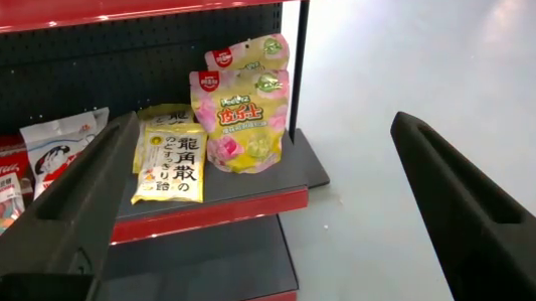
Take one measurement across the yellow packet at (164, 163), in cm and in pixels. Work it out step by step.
True span ≈ 11.9 cm
Edges: (143, 162), (203, 166)
Span in the image = √((203 - 143)² + (166 - 162)²) = 60 px
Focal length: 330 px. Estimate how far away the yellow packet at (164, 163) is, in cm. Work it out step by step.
Distance from the camera = focal length · true span / span in the image = 330 · 11.9 / 60 = 65.5 cm
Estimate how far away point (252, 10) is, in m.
0.683
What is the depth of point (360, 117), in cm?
146.6
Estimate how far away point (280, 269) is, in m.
0.935
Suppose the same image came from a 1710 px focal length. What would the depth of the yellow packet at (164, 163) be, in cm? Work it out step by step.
Distance from the camera = focal length · true span / span in the image = 1710 · 11.9 / 60 = 339.1 cm
